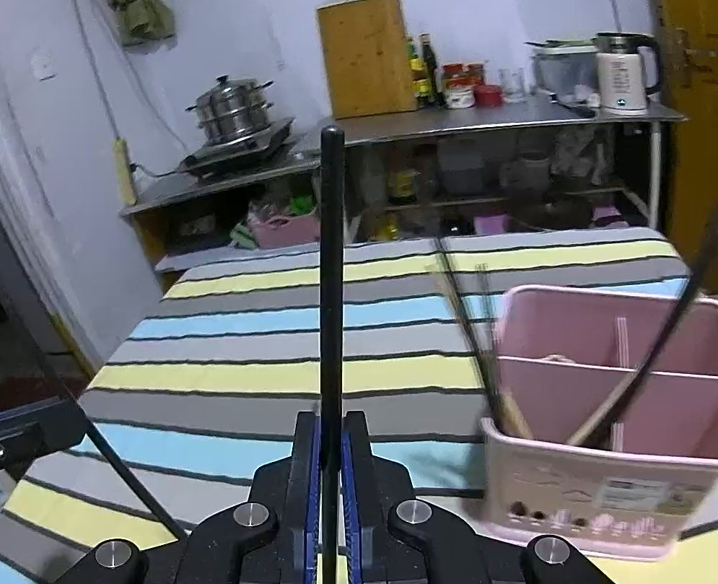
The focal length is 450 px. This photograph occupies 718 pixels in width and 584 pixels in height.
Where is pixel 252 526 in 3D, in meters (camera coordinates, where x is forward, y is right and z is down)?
(0.070, -0.019, 0.042)

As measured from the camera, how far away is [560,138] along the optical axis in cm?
137.8

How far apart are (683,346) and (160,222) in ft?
5.33

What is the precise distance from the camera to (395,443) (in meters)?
0.35

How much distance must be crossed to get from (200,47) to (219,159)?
2.085 feet

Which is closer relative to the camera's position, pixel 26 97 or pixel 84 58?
pixel 26 97

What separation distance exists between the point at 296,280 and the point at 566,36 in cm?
141.9

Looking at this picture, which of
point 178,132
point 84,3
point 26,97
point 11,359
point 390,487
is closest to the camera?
point 390,487

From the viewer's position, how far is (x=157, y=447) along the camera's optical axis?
1.277 ft

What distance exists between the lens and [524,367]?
0.760ft

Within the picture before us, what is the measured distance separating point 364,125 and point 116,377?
1.15 m

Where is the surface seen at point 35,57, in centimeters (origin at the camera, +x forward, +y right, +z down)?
(96.5, -98.2, -75.6)

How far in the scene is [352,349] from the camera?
1.516 ft

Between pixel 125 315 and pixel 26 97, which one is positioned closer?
pixel 26 97

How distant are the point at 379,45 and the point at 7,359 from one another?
2546 mm

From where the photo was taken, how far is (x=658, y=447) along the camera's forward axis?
0.700 ft

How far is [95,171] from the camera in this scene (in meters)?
1.25

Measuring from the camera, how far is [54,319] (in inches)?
52.03

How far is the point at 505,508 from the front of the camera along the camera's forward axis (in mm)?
241

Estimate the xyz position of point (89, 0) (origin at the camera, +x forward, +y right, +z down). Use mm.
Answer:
(1143, -953, -1096)

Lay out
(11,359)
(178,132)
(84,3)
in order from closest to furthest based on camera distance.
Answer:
1. (84,3)
2. (178,132)
3. (11,359)

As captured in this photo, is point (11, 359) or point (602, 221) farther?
point (11, 359)

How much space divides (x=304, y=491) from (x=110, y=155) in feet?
5.16
